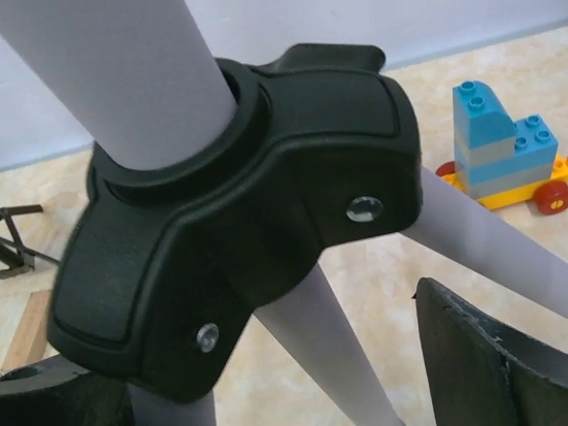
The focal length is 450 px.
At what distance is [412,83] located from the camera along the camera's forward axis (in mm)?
471

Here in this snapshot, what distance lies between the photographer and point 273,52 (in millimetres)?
511

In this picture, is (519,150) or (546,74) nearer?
(519,150)

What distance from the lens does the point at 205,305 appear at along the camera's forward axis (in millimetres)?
65

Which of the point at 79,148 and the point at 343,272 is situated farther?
the point at 79,148

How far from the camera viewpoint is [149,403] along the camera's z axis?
7.4cm

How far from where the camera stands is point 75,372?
74mm

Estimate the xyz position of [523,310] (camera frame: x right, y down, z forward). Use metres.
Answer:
(0.168, 0.069, 0.294)

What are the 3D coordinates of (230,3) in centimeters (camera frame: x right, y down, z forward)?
(-5.4, -21.5, 47.2)

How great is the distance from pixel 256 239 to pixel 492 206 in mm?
321

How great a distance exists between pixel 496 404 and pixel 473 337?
0.017 metres

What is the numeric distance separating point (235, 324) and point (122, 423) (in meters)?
0.027

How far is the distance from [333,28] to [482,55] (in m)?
0.164

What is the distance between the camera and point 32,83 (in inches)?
21.49

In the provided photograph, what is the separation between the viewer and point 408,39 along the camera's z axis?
49.4 cm

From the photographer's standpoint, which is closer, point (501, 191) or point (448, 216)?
point (448, 216)

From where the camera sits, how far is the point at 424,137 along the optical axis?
419 millimetres

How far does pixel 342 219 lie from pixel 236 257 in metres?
0.018

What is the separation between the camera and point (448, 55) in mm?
488

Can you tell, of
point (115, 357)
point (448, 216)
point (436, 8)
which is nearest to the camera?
point (115, 357)

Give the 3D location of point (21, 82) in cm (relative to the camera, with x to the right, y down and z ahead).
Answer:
(-30.0, -15.0, 54.6)

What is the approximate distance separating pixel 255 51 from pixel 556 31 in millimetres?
326

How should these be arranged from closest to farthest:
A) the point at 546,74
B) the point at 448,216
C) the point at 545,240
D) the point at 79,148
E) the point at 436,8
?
the point at 448,216 → the point at 545,240 → the point at 546,74 → the point at 436,8 → the point at 79,148
